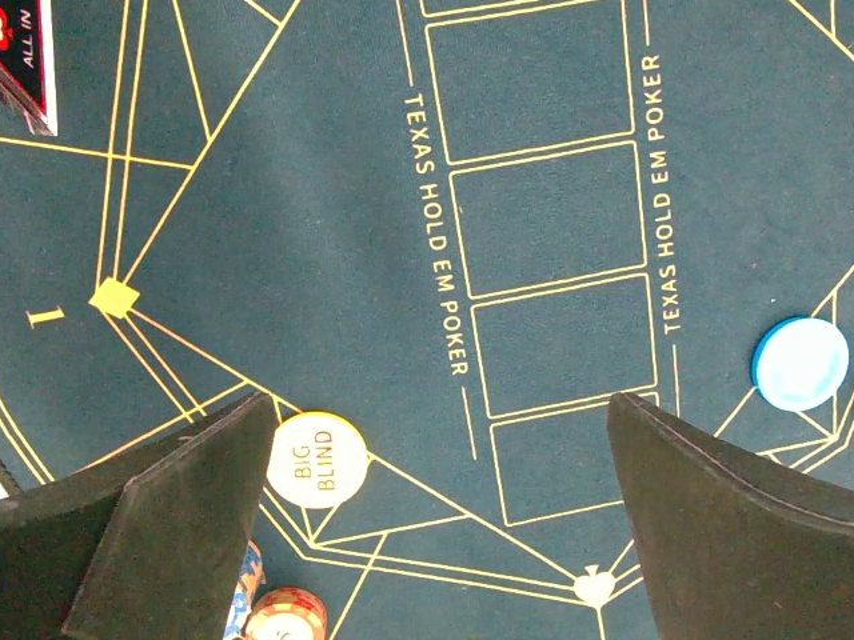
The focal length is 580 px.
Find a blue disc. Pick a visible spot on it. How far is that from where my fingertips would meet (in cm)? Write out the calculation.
Where the fingertips would meet: pixel (443, 398), depth ~ 14.9 cm
Blue disc: pixel (799, 363), depth ~ 29.4 cm
Ahead = object depth - fingertip depth = 29.4 - 14.9 = 14.5 cm
Right of the fingertips ~ 18.1 cm
Down from the fingertips ~ 0.1 cm
Distance = sqrt(ahead**2 + right**2 + down**2) = sqrt(14.5**2 + 18.1**2 + 0.1**2) = 23.2 cm
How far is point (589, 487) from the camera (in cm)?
30.5
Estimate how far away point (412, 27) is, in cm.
24.7
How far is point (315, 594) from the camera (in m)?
0.306
